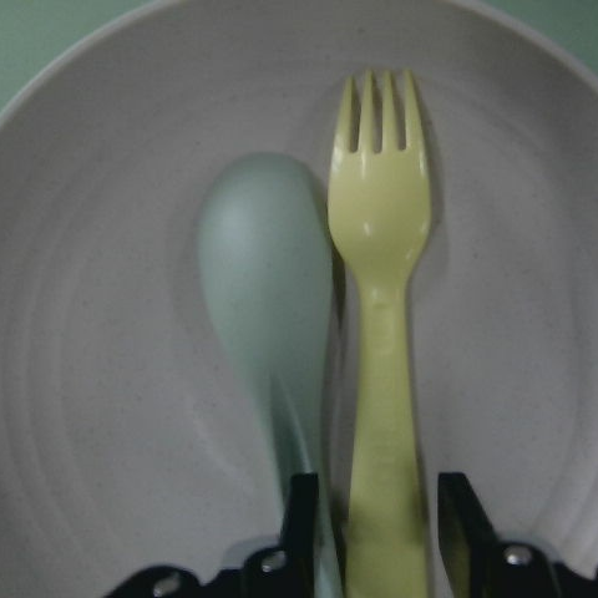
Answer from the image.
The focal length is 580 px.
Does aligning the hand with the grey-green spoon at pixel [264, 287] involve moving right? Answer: No.
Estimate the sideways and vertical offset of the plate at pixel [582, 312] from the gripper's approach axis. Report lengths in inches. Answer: Right 2.2in; up 2.1in.
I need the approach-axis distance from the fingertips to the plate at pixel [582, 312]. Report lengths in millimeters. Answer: 6mm.
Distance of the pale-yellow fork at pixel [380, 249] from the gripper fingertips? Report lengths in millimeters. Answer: 72mm.
